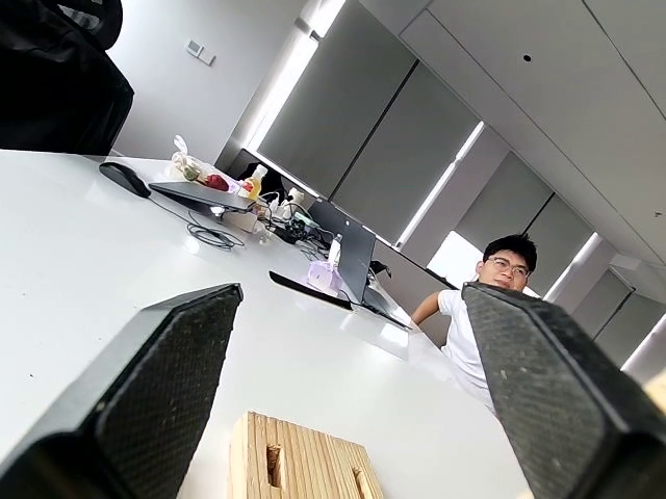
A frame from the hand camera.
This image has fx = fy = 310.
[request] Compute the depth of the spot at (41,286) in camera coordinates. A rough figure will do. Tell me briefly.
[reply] It's about 29 cm away.
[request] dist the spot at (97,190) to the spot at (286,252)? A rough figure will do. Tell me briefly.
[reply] I get 58 cm.
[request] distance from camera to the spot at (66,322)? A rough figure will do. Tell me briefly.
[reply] Depth: 27 cm.
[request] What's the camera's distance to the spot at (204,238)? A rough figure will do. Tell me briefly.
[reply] Approximately 69 cm.
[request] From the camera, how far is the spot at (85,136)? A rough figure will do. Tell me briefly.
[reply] I'd say 70 cm.
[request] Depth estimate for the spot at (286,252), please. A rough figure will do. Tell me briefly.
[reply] I'd estimate 109 cm.
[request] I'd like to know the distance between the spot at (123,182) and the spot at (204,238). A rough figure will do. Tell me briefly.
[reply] Best guess: 20 cm.
